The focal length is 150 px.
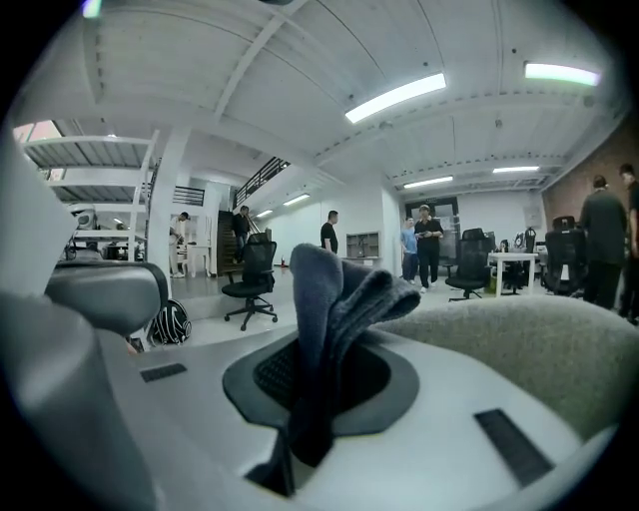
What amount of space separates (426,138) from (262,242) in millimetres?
3260

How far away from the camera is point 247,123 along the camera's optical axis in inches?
68.79

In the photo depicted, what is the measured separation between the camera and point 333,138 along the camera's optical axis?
224.5 cm

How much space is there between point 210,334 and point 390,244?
359.1 centimetres

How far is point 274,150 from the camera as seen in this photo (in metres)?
2.224

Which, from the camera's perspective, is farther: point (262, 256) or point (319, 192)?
point (319, 192)

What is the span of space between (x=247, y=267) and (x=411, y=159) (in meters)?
3.777

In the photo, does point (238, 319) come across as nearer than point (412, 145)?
Yes

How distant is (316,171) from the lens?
2.990 meters

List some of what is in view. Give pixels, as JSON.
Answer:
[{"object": "cloth", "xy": [339, 294]}]

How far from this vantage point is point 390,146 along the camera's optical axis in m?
2.365

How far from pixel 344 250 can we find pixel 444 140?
125.51 inches

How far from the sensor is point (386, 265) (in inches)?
123.09

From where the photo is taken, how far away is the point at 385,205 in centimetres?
327.7

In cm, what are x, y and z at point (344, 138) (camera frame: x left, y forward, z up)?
(-38.4, 223.7, 200.5)

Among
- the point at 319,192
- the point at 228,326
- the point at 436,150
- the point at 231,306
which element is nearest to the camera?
the point at 228,326

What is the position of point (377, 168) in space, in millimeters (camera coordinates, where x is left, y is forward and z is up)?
(-1312, 3205, 2037)

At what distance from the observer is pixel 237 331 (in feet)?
4.215
